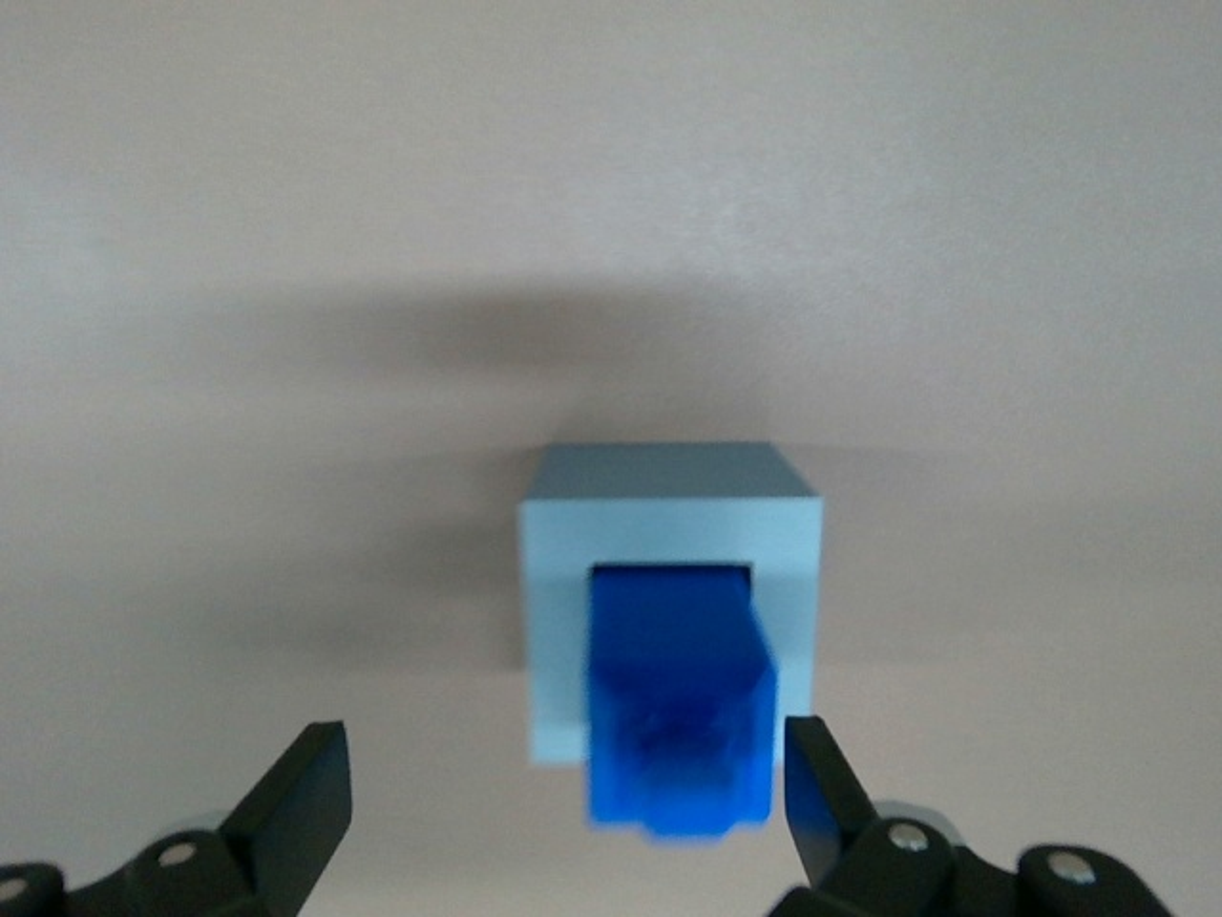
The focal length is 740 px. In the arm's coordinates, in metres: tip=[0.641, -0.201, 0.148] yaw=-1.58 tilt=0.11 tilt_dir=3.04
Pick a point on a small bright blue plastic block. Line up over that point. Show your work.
Small bright blue plastic block: pixel (680, 667)
Spot straight below the gripper: (581, 646)
Offset right in the picture ≈ 0.024 m
Offset up in the picture ≈ 0.000 m
Picture right, in the arm's axes = (cos(yaw), sin(yaw)) = (cos(-1.58), sin(-1.58)) = (-0.009, -1.000)
Picture up, in the arm's axes = (-sin(yaw), cos(yaw)) = (1.000, -0.009)
Move = offset right × picture right + offset up × picture up = 0.024 × (-0.009, -1.000) + 0.000 × (1.000, -0.009) = (0.000, -0.024) m
Goal = tip + move = (0.641, -0.201) + (0.000, -0.024) = (0.641, -0.225) m
Distance to move = √(0.000² + (-0.024)²) = 0.024 m
Lined up to begin with (within 0.02 m)? 0.024 ≥ 0.02, so no
